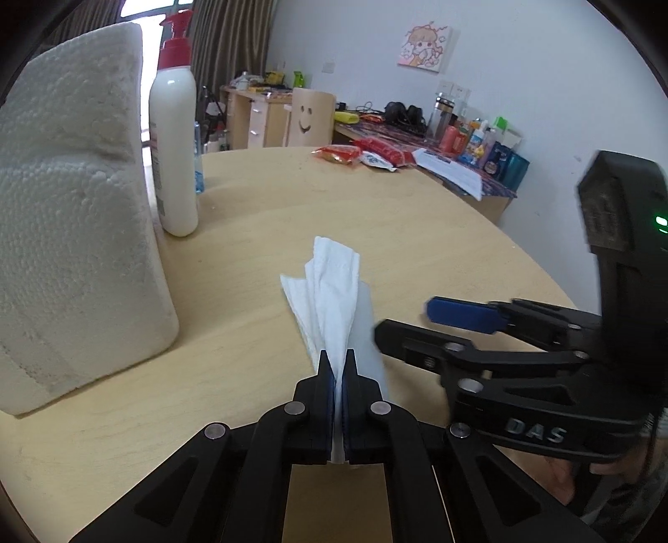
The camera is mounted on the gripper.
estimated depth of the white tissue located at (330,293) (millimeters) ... 124
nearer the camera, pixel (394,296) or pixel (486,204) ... pixel (394,296)
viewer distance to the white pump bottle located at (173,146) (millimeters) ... 136
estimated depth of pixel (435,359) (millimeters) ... 102
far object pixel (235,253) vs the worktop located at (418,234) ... worktop located at (418,234)
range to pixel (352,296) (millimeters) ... 126
